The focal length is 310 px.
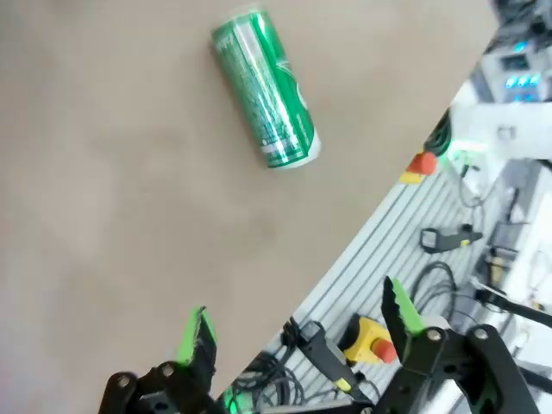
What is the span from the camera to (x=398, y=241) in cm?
58.4

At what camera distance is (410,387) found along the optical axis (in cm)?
7.0

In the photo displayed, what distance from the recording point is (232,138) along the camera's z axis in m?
0.276

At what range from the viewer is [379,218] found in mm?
550

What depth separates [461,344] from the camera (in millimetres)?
88

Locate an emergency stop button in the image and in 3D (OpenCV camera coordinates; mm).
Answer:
[372,341], at (176, 237, 518)

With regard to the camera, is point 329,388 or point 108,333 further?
point 329,388

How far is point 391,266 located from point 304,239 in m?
0.336

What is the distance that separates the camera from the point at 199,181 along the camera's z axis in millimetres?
270

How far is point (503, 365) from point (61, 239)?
296 millimetres

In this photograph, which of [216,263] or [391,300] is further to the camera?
[216,263]

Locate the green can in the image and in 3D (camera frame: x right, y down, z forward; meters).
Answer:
[266,88], at (-0.007, -0.098, 0.235)

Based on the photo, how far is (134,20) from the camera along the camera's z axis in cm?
21.6

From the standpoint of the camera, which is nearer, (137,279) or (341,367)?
(137,279)

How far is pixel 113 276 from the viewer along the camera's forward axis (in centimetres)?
24.7

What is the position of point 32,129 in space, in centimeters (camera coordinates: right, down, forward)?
(-20.2, -6.8, 19.7)

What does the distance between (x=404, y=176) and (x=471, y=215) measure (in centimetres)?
35.0

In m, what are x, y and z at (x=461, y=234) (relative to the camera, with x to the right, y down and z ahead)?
(0.438, 0.052, 0.646)
